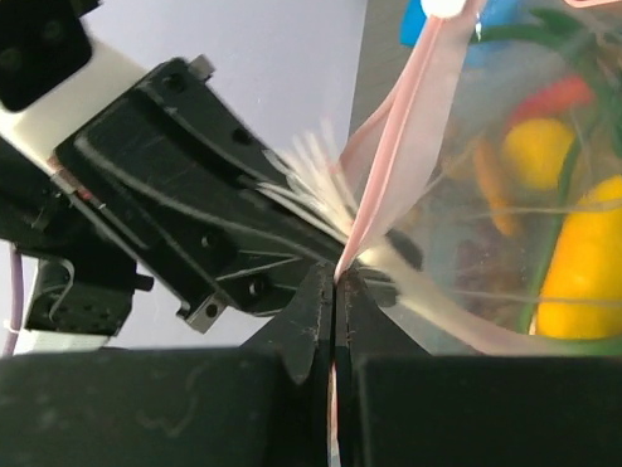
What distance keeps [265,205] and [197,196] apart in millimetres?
25

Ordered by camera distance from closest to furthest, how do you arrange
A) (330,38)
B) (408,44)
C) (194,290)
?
(194,290)
(408,44)
(330,38)

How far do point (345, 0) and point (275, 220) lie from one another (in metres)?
0.92

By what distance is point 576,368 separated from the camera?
34mm

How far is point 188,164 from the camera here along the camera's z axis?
183mm

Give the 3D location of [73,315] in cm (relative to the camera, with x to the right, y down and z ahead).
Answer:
(-14.0, 4.8, 30.3)

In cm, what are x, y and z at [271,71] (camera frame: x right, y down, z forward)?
(-7.4, -30.7, 92.7)

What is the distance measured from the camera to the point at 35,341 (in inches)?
12.25

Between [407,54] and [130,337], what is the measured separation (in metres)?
0.66

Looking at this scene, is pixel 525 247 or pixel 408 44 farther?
pixel 408 44

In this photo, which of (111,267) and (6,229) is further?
(111,267)

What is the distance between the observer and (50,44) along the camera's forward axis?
0.18 m

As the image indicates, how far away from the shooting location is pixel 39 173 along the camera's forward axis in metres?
0.24

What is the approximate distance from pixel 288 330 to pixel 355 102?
86.0 centimetres

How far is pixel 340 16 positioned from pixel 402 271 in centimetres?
92.1

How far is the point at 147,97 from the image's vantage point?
0.19 m

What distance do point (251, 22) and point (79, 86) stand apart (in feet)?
2.57

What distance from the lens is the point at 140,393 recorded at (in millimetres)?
35

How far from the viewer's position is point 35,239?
0.875 ft

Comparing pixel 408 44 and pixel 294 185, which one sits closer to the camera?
pixel 294 185

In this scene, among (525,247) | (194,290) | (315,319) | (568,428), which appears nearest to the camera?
(568,428)

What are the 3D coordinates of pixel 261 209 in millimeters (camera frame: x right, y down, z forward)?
(-17, -9, 177)

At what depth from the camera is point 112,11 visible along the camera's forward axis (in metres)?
0.82
